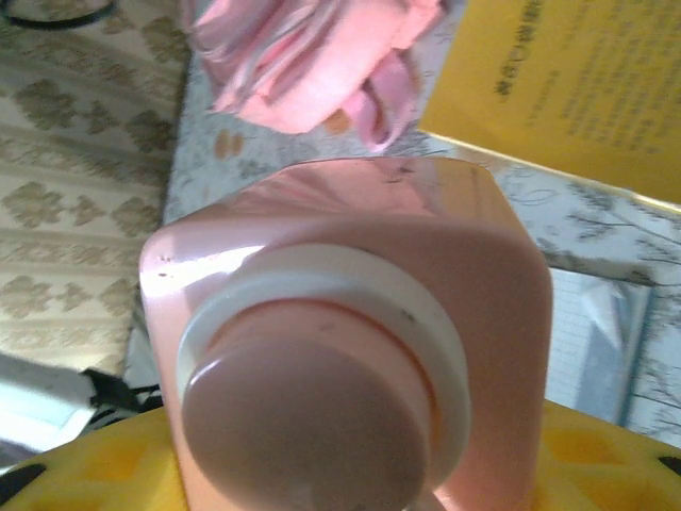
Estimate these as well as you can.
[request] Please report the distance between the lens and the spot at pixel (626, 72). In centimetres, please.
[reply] About 19.0 centimetres
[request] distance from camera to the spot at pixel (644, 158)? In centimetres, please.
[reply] About 18.2 centimetres
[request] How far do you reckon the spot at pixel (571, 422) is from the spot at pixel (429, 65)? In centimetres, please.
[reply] About 27.5 centimetres
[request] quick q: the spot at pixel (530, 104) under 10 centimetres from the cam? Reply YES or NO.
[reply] NO
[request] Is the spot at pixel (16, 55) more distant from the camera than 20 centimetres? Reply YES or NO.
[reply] YES
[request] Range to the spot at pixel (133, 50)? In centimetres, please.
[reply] About 61.2 centimetres
